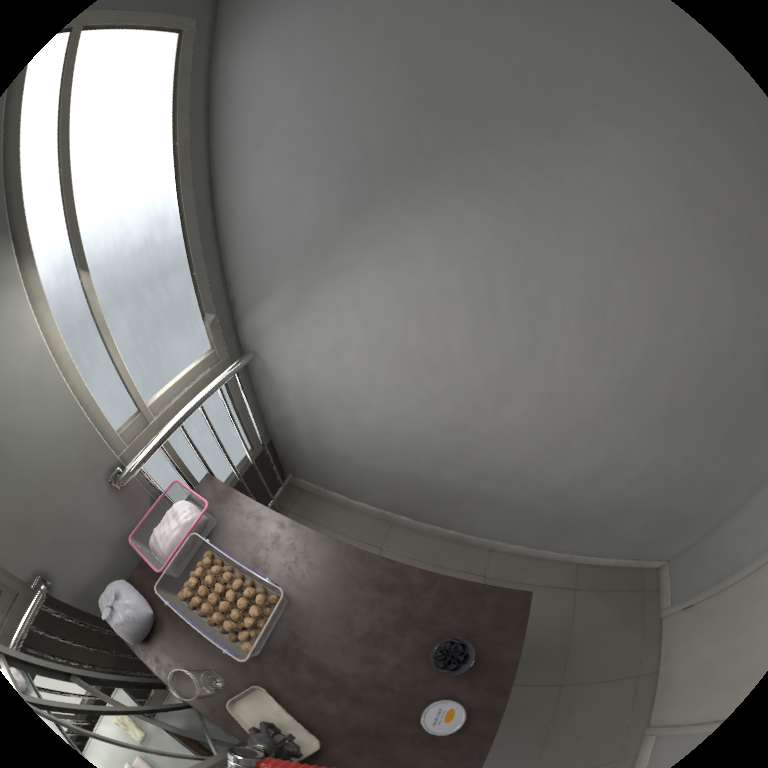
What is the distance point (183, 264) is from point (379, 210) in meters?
0.67

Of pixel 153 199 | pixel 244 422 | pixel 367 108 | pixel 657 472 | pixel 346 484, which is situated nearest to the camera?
pixel 367 108

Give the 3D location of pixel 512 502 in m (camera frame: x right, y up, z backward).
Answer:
(0.558, -0.515, -1.098)

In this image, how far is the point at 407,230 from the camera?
62.7 cm

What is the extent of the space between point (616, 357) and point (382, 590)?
89.9cm

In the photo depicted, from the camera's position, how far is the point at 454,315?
28.39 inches

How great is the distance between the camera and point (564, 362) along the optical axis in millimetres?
674

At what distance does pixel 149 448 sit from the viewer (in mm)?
664

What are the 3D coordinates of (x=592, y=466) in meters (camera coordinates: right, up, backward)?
(0.760, -0.301, -0.832)

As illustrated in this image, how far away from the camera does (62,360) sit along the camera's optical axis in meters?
0.40

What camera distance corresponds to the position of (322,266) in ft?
2.51

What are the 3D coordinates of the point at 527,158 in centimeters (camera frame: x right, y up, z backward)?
(30.3, 47.7, -42.6)

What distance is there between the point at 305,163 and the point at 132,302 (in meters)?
0.63

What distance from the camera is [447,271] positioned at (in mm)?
657

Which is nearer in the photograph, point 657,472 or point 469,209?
point 469,209

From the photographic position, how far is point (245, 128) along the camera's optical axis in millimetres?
541

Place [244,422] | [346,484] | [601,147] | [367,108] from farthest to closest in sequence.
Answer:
[346,484] > [244,422] > [367,108] > [601,147]

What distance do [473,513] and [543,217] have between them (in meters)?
1.24

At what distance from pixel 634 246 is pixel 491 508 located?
1156mm

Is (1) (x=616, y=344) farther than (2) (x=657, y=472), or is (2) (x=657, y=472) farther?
(2) (x=657, y=472)

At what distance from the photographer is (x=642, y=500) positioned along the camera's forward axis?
0.82 meters

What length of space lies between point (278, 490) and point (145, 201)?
1.52m

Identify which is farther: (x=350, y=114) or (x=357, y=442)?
(x=357, y=442)
